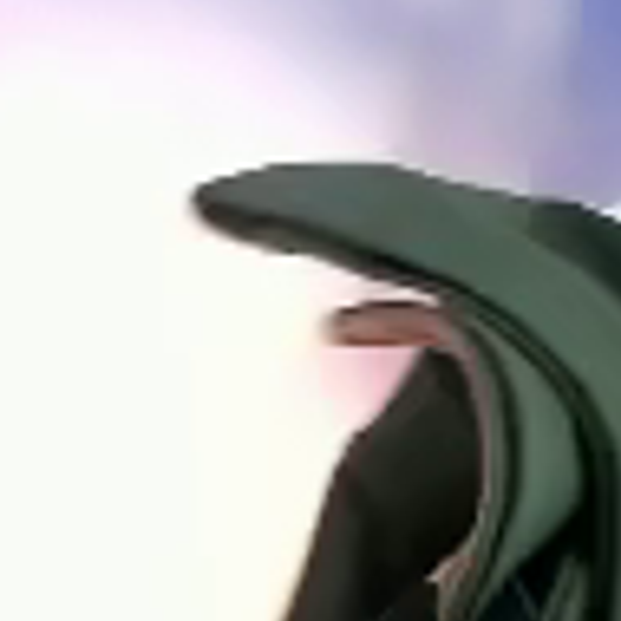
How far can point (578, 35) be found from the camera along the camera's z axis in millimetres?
424

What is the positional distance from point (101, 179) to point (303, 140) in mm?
54

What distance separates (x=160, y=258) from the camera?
0.373 metres

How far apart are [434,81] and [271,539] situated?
0.125 meters

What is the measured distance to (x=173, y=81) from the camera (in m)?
0.375

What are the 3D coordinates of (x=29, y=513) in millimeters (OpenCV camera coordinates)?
(-63, 46, 357)

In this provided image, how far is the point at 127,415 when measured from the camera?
36.9 centimetres

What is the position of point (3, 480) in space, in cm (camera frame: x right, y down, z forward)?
(-6.8, 3.8, 35.4)

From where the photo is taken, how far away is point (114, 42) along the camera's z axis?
1.208 ft

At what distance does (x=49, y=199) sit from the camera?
0.359 metres

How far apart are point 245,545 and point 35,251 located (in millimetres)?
87

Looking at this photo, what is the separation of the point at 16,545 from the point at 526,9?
19.3 cm

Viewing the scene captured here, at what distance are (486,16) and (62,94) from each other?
12.0 cm

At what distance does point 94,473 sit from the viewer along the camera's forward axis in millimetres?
365

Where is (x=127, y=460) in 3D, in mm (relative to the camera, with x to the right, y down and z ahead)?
(-42, 35, 369)

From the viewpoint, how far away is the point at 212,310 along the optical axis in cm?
37.8

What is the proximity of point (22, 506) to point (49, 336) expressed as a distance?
0.039 m

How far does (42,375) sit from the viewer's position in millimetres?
359
